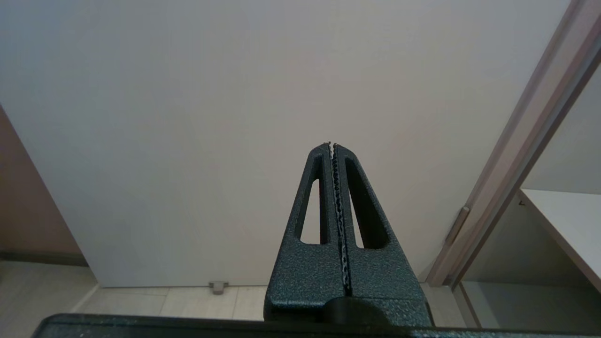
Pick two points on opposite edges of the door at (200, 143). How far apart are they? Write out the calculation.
True span ~ 91.6 cm
Opposite edges: (22, 143), (495, 143)
Span in pixels = 495 - 22 = 473 px
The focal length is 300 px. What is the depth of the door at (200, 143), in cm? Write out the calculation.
Depth = focal length * true span / span in pixels = 300 * 91.6 / 473 = 58.1 cm
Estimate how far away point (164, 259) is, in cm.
78.7
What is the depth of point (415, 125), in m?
0.563
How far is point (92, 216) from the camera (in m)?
0.694
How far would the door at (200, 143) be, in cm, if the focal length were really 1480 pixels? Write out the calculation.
Depth = focal length * true span / span in pixels = 1480 * 91.6 / 473 = 286.6 cm
